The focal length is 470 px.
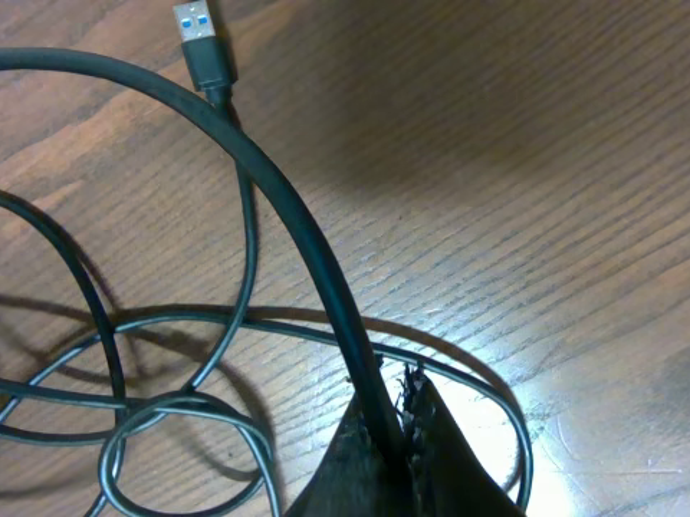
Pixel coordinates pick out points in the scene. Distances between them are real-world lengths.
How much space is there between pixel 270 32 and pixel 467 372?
153 mm

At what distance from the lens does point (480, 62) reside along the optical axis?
0.167m

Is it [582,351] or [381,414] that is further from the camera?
[582,351]

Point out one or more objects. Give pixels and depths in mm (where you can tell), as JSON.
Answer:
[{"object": "blue-tipped USB plug", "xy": [201, 35], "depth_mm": 179}, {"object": "black cable", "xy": [288, 216]}]

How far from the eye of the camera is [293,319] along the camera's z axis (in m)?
0.192

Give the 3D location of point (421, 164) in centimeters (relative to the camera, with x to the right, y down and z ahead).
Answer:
(3.0, -3.6, 17.5)

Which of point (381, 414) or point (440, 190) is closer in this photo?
point (381, 414)

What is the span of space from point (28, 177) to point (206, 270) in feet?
0.278

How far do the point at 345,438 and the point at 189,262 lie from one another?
139 millimetres

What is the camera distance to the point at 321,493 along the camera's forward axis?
6.3 cm

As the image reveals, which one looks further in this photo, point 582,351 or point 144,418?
point 144,418

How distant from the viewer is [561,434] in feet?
0.591

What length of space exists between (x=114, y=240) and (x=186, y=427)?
85mm

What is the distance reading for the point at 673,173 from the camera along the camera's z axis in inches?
6.30

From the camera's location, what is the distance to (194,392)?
19.9 centimetres

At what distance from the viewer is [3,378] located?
8.61 inches

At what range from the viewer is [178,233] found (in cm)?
19.6

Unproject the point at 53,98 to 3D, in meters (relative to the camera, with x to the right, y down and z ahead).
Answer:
(-0.117, -0.065, 0.197)
